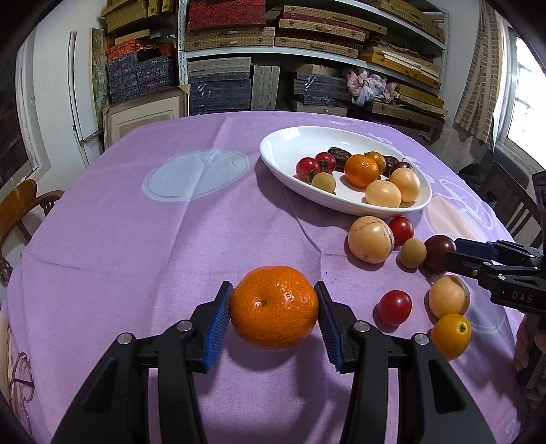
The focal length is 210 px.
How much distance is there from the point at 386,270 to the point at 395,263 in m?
0.016

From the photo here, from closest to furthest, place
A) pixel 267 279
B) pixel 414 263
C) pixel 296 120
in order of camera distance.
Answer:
pixel 267 279 < pixel 414 263 < pixel 296 120

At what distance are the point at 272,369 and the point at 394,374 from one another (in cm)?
8.8

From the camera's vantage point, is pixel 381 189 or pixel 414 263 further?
pixel 381 189

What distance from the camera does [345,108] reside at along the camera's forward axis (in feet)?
3.843

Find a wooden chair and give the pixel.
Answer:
(20, 205)

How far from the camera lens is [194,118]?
53.3 centimetres

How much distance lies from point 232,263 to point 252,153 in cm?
23.1

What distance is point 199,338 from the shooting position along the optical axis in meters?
0.070

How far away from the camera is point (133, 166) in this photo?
0.316 meters

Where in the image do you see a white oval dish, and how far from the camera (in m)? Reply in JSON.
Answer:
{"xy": [273, 145], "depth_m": 0.294}

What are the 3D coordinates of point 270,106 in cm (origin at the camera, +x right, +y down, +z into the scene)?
(-2.8, -82.3, 118.7)

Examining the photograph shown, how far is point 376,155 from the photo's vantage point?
0.266m

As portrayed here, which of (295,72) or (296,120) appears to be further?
(295,72)

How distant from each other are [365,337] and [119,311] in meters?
0.178

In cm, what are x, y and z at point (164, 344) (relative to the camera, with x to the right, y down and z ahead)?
(-4.1, 4.1, 6.2)

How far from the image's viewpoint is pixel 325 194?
19.1 centimetres

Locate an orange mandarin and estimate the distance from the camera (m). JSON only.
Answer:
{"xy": [274, 307], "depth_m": 0.095}

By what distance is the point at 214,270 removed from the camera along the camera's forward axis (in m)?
0.170

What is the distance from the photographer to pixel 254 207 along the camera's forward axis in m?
0.232
